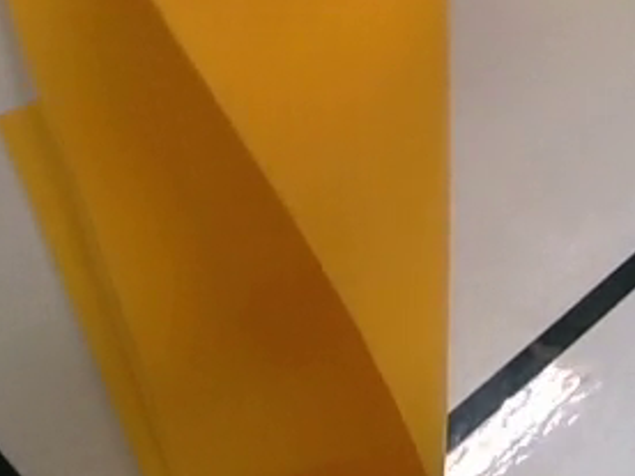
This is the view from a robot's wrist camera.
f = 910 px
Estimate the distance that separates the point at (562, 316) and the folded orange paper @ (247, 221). 4.4 centimeters
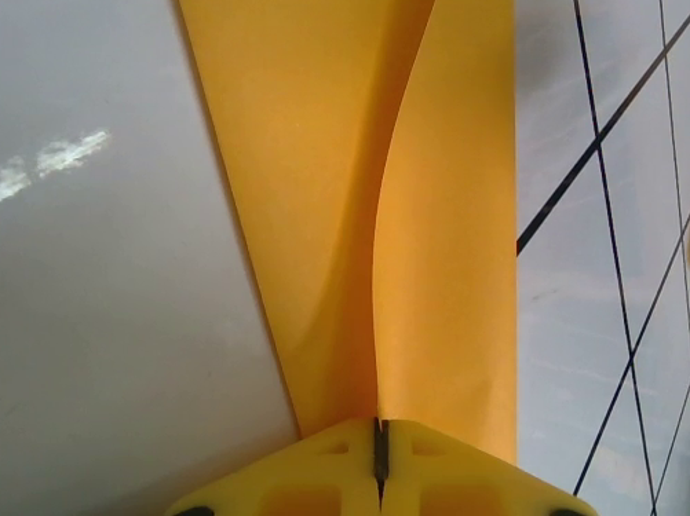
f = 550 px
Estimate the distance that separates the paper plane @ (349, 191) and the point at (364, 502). 4.9 centimeters
